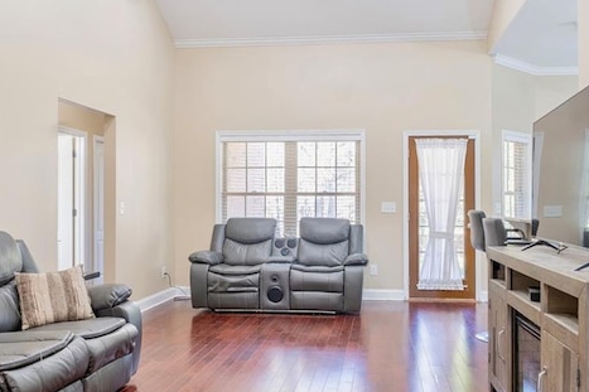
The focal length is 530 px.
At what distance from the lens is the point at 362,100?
6737 millimetres

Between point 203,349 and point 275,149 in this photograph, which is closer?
point 203,349

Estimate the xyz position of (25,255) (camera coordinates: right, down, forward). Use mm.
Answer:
(-1701, 376, 3324)

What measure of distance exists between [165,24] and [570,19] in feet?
14.9

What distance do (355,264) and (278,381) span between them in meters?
2.45

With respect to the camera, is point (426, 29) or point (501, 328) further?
point (426, 29)

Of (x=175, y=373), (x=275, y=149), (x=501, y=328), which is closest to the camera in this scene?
(x=501, y=328)

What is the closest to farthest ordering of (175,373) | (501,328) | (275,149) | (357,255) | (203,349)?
(501,328), (175,373), (203,349), (357,255), (275,149)

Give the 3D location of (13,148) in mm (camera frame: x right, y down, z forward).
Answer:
(-2008, -340, 3786)

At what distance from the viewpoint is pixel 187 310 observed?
5.91 m

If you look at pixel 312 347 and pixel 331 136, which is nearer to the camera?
pixel 312 347

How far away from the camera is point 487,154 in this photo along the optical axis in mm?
6511

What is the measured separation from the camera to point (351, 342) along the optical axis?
4.46m

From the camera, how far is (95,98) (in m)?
4.92

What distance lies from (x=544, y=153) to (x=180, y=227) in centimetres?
489

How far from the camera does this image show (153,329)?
16.1ft

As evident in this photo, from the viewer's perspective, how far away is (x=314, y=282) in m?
5.63

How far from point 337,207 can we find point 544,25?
3.00 metres

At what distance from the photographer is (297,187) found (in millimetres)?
6830

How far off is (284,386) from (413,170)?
3.99 meters

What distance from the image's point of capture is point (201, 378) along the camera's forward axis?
3418 millimetres

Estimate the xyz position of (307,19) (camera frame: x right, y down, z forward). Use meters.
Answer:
(0.15, -2.12, 6.52)

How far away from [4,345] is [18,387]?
0.38 m
